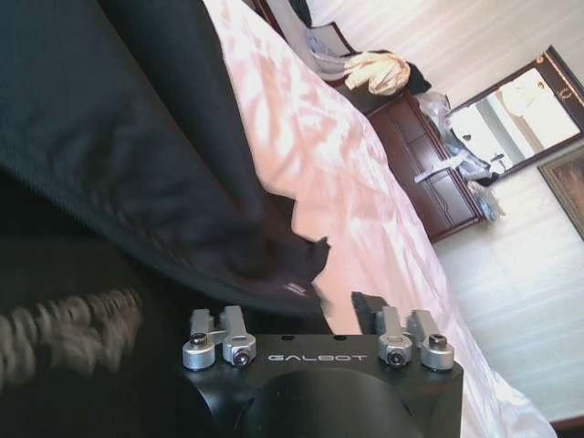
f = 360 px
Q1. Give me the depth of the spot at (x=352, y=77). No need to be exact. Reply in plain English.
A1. The camera is separated from the spot at (x=352, y=77) by 270 cm.

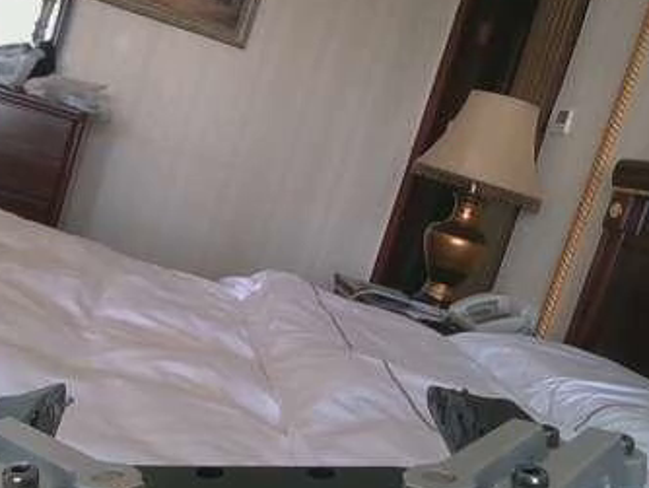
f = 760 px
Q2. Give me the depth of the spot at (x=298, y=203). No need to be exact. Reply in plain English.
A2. The camera is separated from the spot at (x=298, y=203) by 389 cm.

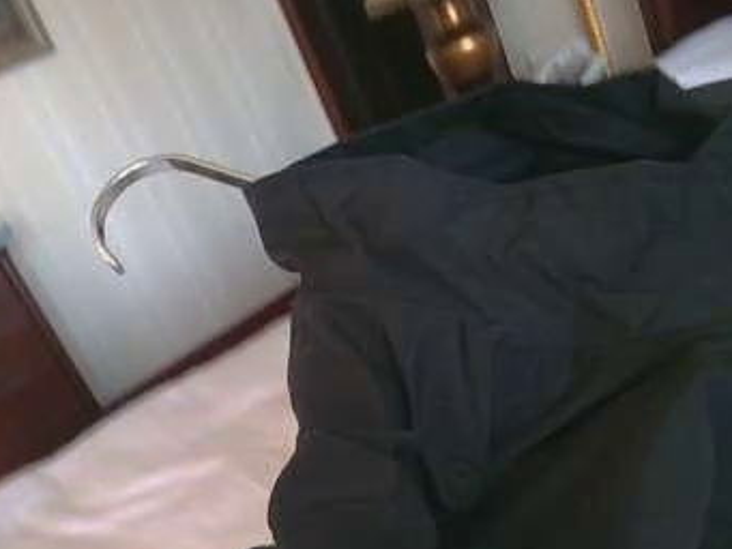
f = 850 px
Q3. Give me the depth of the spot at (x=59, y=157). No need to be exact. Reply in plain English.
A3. The camera is separated from the spot at (x=59, y=157) by 329 cm.

